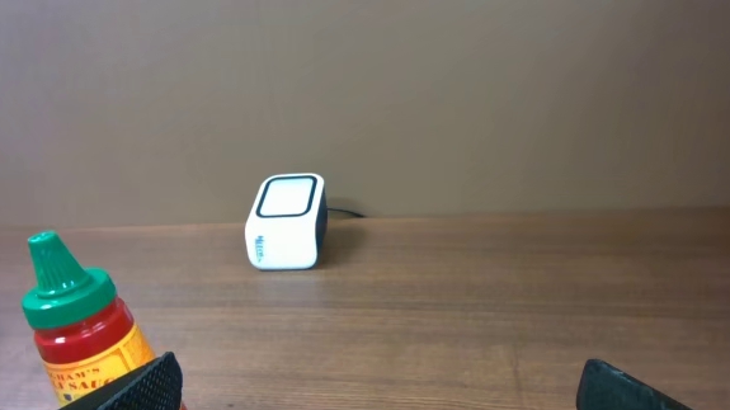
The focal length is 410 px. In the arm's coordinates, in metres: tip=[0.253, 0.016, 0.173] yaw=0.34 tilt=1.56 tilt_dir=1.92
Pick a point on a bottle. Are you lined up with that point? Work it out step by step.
Bottle: pixel (94, 348)
Spot straight below the gripper: below the picture
Offset right in the picture ≈ -0.153 m
Offset up in the picture ≈ 0.091 m
Picture right, in the arm's axes = (cos(yaw), sin(yaw)) = (cos(0.34), sin(0.34)) = (0.943, 0.333)
Picture up, in the arm's axes = (-sin(yaw), cos(yaw)) = (-0.333, 0.943)
Move = offset right × picture right + offset up × picture up = -0.153 × (0.943, 0.333) + 0.091 × (-0.333, 0.943) = (-0.175, 0.035) m
Goal = tip + move = (0.253, 0.016) + (-0.175, 0.035) = (0.078, 0.051) m
Distance to move = √((-0.175)² + 0.035²) = 0.178 m
Lined up (within 0.02 m)? 0.178 ≥ 0.02, so no
